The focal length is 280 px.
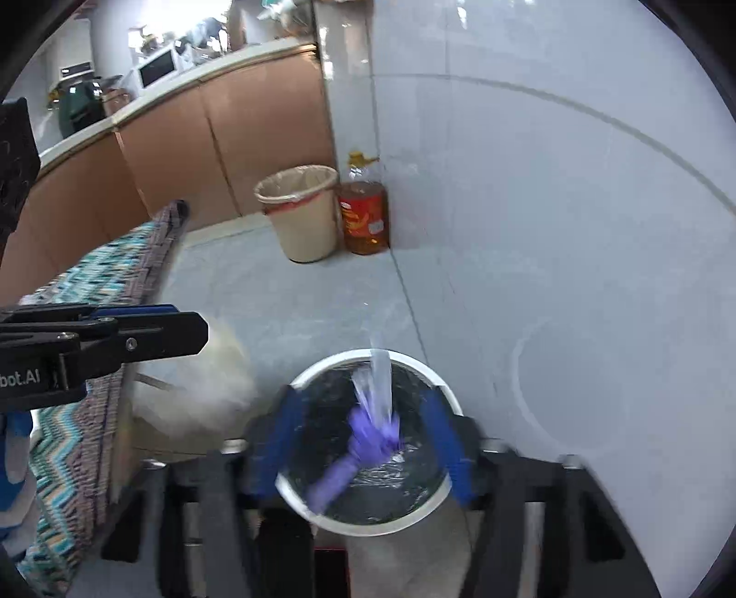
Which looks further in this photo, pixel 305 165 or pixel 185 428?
pixel 305 165

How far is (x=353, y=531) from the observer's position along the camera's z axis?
0.253 meters

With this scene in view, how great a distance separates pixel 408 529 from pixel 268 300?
0.770 m

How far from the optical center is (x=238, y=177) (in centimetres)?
98.1

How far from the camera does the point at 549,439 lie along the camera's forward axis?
19.6 centimetres

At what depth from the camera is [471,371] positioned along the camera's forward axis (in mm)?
396

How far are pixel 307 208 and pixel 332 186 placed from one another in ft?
0.371

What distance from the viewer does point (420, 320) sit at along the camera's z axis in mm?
711

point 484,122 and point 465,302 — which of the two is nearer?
point 484,122

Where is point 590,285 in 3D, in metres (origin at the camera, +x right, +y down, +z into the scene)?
(0.143, -0.022, 0.135)

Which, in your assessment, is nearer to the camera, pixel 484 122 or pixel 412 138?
pixel 484 122

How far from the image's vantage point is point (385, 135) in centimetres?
66.9

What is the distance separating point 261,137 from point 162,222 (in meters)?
0.812

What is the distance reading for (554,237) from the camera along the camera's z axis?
0.165 meters

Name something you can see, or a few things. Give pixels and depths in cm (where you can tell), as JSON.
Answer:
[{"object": "oil bottle", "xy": [366, 216], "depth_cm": 87.1}, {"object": "beige lined waste bin", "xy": [301, 212], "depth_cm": 80.8}, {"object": "purple glove", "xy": [368, 442]}, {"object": "zigzag rug", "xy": [92, 285]}]

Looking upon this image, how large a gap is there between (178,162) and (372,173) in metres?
0.828

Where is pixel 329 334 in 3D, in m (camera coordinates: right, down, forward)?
(-0.098, 0.039, 0.785)

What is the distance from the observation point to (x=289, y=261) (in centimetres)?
100.9
